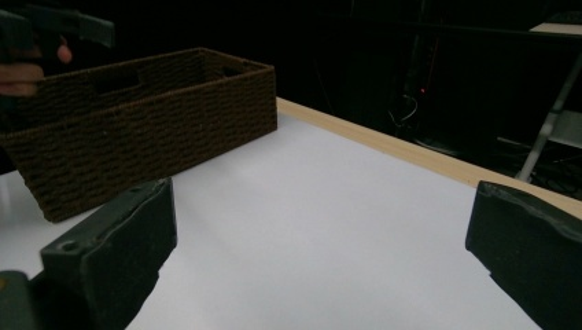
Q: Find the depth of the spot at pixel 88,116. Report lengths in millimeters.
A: That's 348 millimeters.
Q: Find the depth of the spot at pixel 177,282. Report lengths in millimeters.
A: That's 302 millimeters.
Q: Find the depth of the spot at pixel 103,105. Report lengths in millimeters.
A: That's 584 millimeters.
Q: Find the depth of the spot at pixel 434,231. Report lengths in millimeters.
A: That's 347 millimeters.
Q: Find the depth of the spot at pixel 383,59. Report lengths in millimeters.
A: That's 1416 millimeters.
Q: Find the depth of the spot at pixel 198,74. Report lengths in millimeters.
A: That's 704 millimeters.
